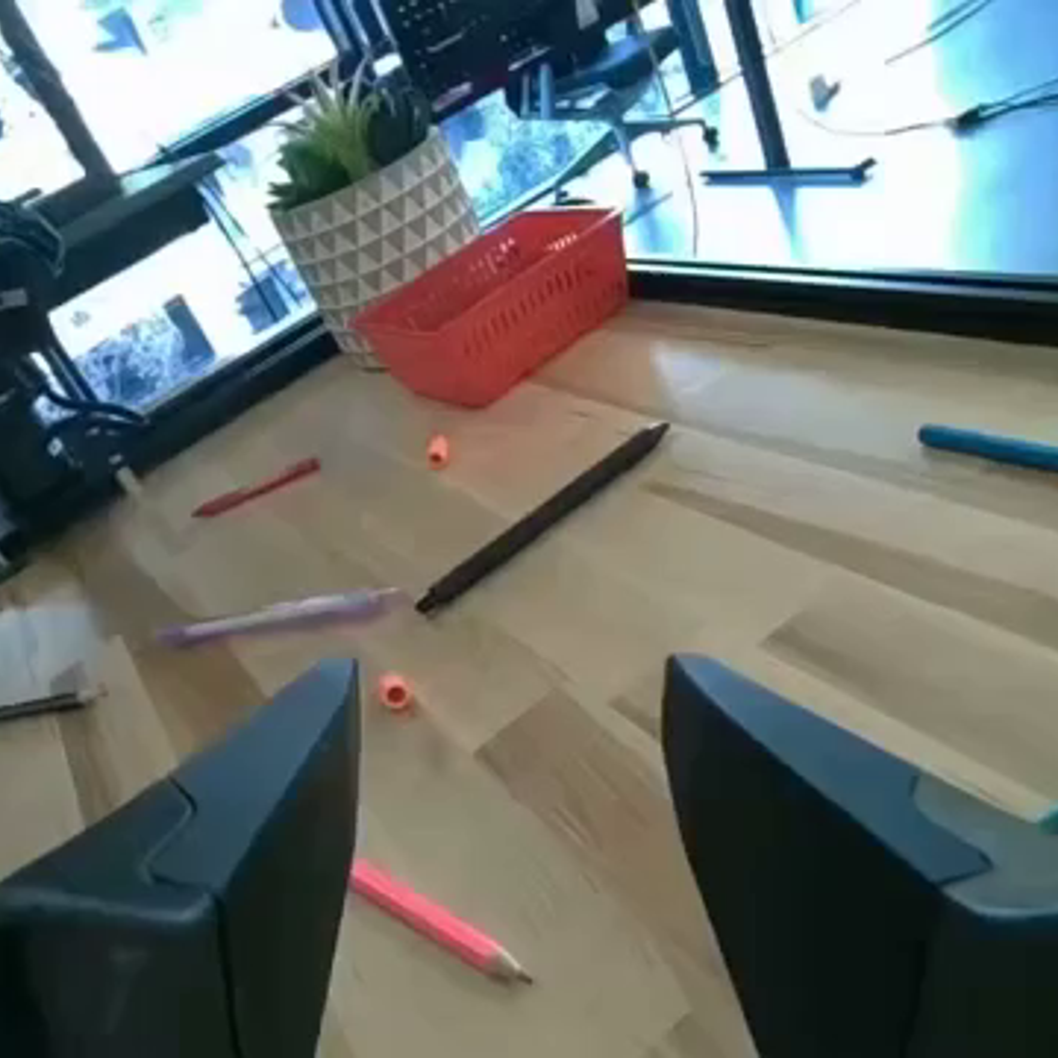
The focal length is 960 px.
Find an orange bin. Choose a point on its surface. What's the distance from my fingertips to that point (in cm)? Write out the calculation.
Where the fingertips would meet: at (526, 692), depth ~ 10.9 cm
Orange bin: at (495, 310), depth ~ 53.2 cm
Ahead = object depth - fingertip depth = 53.2 - 10.9 = 42.3 cm
Right of the fingertips ~ 2.4 cm
Down from the fingertips ~ -14.1 cm
Straight-line distance = sqrt(ahead**2 + right**2 + down**2) = sqrt(42.3**2 + 2.4**2 + (-14.1)**2) = 44.7 cm
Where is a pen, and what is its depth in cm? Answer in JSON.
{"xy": [639, 445], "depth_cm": 43.3}
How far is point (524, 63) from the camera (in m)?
2.38
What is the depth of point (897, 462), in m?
0.35
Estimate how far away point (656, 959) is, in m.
0.23
